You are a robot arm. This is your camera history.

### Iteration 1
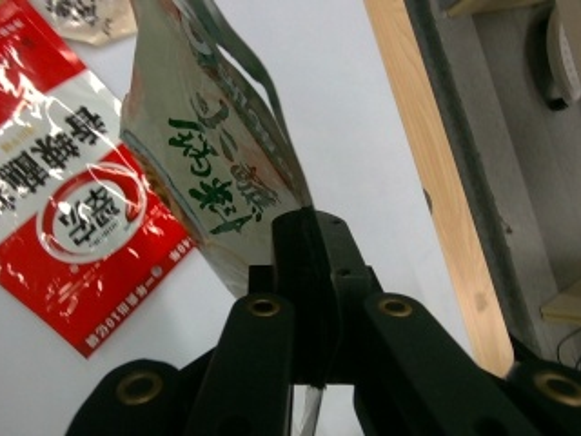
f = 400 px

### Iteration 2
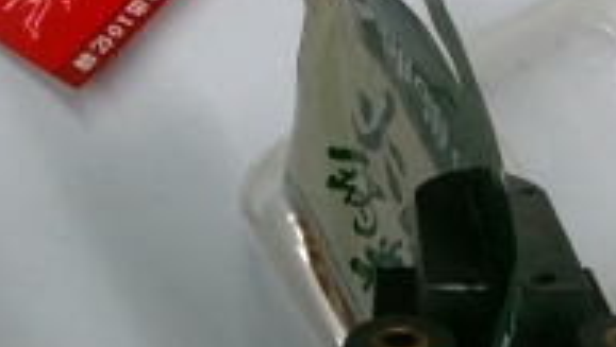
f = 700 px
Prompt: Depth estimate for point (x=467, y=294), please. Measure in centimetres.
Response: 7.7

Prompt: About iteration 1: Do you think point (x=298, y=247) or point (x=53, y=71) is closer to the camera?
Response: point (x=298, y=247)

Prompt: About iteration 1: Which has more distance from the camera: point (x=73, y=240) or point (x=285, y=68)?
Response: point (x=285, y=68)

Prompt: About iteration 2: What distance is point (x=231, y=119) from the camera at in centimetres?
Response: 29.0

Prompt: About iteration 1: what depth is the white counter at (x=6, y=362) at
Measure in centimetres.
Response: 26.1

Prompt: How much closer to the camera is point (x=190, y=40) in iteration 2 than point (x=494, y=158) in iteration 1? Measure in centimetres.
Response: 117.4

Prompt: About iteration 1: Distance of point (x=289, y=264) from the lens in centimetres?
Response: 8.7

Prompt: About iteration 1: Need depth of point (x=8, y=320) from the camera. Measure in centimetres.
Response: 26.4

